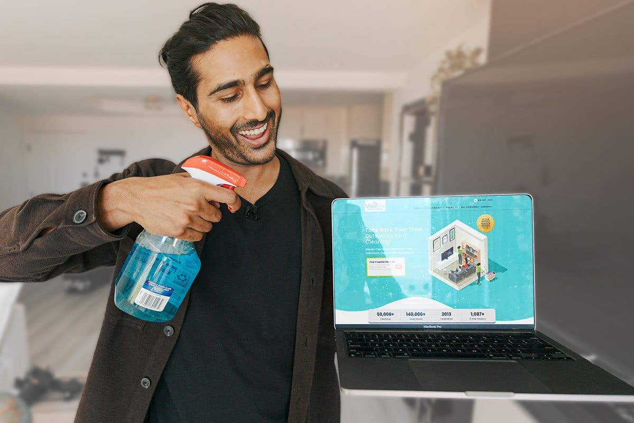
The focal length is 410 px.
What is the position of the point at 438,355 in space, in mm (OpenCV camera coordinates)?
(214, 252, 712)

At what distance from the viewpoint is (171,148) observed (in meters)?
2.29

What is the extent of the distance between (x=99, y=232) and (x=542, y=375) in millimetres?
732

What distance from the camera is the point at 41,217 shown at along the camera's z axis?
0.66 m

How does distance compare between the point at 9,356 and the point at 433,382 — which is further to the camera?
the point at 9,356

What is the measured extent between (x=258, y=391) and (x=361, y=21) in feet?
6.12

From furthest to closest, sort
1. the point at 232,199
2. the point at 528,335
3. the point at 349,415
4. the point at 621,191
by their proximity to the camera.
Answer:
the point at 349,415
the point at 621,191
the point at 528,335
the point at 232,199

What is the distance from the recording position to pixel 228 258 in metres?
0.80

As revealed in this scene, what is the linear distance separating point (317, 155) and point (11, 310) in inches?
72.5

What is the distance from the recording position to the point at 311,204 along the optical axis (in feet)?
2.95

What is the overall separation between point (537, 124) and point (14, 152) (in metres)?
2.54

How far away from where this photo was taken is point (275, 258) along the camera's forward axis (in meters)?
0.82

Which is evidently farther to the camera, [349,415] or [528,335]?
[349,415]

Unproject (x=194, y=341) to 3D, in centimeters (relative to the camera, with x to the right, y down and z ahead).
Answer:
(-23, 24, 77)

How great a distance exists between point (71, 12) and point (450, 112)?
193 centimetres

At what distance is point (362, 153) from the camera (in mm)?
2506

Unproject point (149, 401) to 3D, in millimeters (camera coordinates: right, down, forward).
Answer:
(-308, 350, 748)

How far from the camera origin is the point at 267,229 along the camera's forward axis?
32.8 inches

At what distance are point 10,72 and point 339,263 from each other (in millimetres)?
2347

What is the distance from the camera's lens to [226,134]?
2.67 ft

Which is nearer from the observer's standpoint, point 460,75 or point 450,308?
point 450,308

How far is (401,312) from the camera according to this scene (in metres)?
0.82

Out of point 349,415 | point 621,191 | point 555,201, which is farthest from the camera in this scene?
point 349,415
